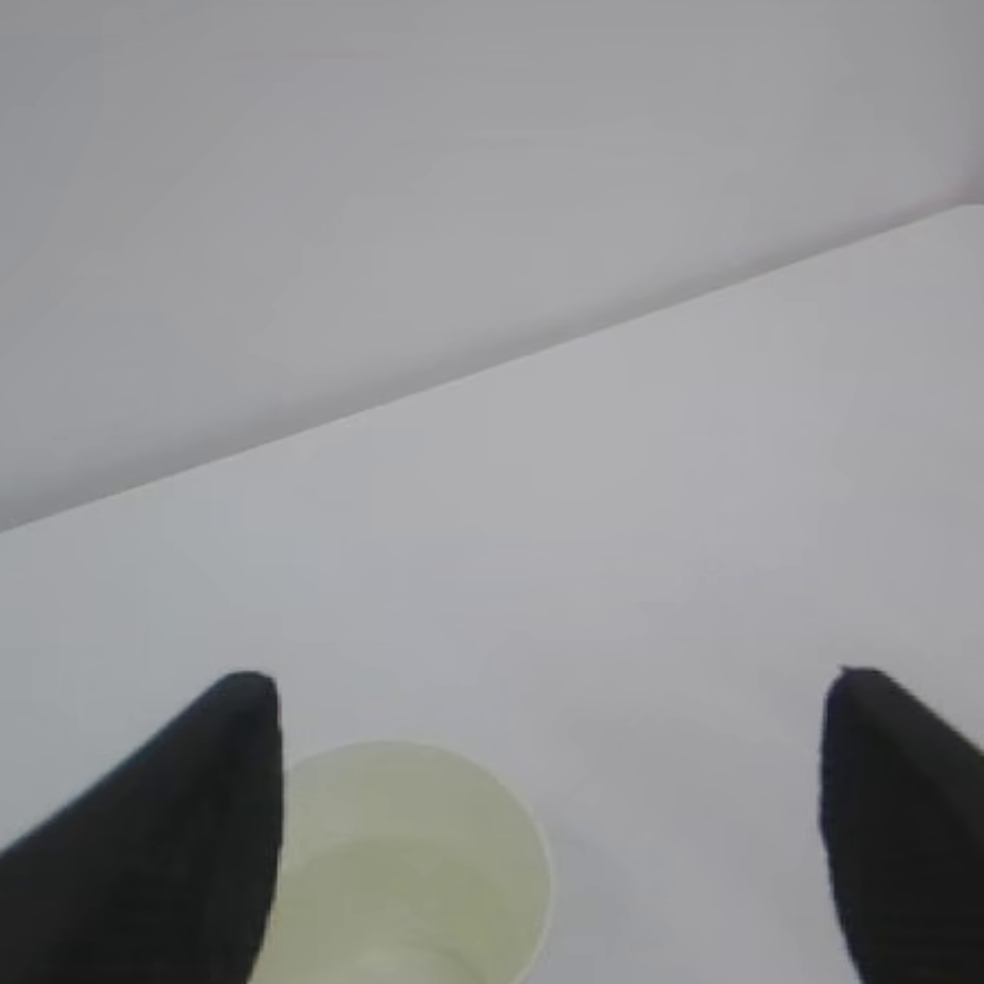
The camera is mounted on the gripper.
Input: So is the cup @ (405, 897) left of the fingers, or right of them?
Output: Left.
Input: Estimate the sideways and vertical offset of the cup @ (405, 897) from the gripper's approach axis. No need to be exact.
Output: Left: 4cm, down: 13cm.
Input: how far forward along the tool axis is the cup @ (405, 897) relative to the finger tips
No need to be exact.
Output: Roughly 12cm.
